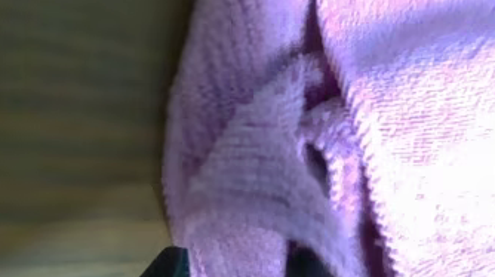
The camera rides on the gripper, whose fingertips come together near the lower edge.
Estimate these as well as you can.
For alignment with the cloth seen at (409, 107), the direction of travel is right.
